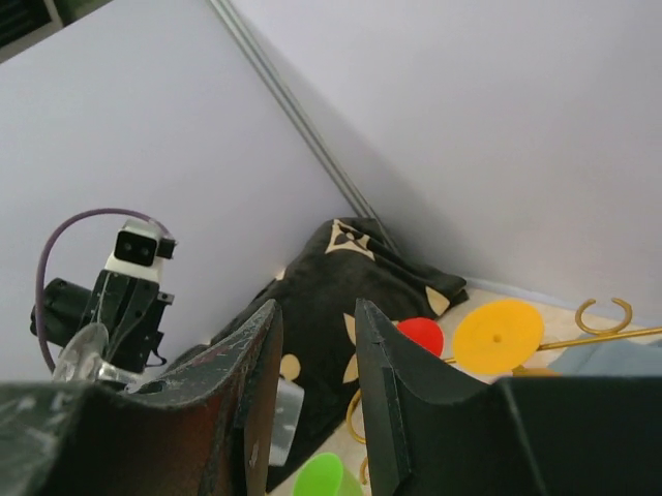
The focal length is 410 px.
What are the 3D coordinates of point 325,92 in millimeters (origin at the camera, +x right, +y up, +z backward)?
(-12, 337, -856)

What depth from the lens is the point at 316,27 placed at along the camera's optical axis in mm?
737

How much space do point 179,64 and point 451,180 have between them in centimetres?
62.6

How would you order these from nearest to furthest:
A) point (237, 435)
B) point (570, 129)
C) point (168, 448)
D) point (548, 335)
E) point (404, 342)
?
point (168, 448) → point (237, 435) → point (404, 342) → point (570, 129) → point (548, 335)

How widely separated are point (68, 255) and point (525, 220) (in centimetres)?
87.4

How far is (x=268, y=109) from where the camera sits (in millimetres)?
958

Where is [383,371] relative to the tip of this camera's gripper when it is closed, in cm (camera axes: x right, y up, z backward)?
(1.5, -0.5, 6.5)

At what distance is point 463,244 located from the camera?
34.26 inches

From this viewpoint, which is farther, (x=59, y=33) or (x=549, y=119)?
(x=59, y=33)

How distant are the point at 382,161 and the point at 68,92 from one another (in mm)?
646

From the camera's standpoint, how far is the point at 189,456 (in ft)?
0.18

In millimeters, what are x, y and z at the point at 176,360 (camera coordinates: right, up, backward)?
(-352, -248, -920)

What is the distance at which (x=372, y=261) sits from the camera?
0.89 m

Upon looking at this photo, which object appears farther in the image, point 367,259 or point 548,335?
point 367,259

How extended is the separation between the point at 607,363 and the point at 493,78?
0.43 m

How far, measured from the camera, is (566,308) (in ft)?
2.40

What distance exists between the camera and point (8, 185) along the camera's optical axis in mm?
763

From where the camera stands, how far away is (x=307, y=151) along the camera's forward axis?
101.0 cm

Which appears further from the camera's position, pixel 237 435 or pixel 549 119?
pixel 549 119

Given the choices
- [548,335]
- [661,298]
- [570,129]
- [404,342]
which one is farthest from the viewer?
[548,335]

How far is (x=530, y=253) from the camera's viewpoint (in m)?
0.73

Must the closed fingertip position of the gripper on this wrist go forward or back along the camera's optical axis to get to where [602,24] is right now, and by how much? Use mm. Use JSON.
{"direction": "forward", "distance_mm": 258}

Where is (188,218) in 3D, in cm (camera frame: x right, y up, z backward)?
(-31.8, 7.4, -90.7)

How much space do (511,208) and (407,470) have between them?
69.7 centimetres

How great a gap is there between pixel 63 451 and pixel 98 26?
3.291 ft

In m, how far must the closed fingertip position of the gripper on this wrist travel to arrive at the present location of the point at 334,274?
0.72

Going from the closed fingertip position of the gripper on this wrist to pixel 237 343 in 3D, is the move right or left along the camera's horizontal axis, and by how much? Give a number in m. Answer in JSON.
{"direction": "left", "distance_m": 0.019}
